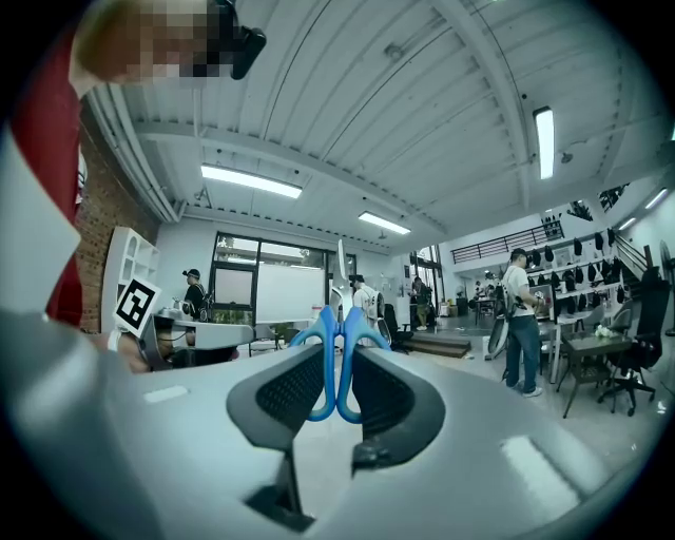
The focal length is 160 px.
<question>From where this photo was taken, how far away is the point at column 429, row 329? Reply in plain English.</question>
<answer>The depth is 3.86 m.</answer>
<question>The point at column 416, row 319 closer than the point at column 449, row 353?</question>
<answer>No.</answer>
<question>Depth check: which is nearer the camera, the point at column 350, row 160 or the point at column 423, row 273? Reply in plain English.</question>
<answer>Pretty sure it's the point at column 350, row 160.</answer>
